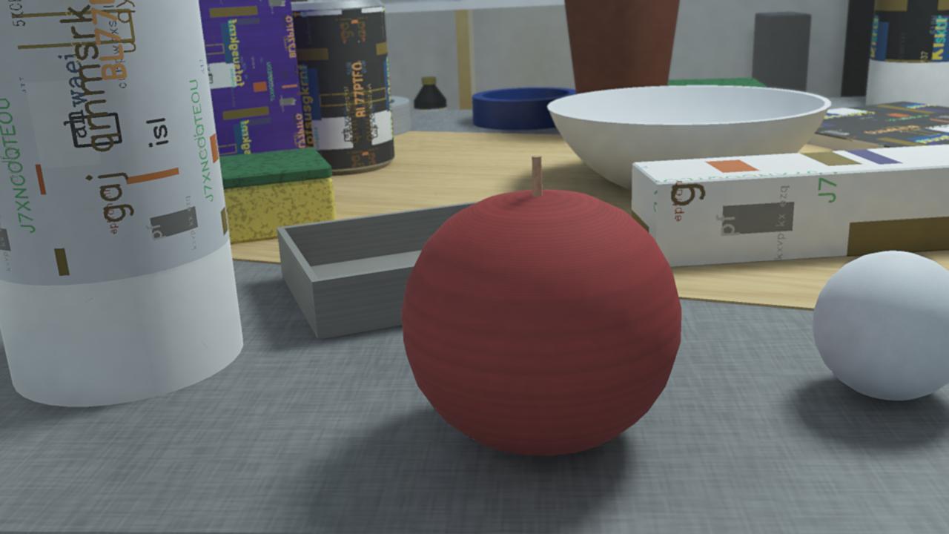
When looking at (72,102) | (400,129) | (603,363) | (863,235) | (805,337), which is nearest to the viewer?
(603,363)

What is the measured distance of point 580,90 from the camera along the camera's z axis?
2.188 feet

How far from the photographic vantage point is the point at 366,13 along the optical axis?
564mm

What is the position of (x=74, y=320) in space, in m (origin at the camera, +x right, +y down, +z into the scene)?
(-0.120, 0.016, 0.267)

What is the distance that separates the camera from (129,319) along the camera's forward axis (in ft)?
0.889

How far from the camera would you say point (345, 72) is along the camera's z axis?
565 mm

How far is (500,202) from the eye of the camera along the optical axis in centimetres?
22.5

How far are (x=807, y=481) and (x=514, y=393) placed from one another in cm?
7.8

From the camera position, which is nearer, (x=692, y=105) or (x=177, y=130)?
(x=177, y=130)

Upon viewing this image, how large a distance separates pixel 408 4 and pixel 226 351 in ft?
4.887

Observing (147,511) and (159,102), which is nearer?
(147,511)

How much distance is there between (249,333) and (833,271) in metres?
0.234

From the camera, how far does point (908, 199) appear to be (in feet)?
1.228

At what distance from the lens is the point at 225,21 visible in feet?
1.591

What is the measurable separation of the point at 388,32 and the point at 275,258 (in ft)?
13.246

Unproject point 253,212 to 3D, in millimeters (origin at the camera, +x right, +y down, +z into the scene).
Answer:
(-109, -27, 437)

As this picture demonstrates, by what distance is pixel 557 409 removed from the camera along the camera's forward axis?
20.6 centimetres
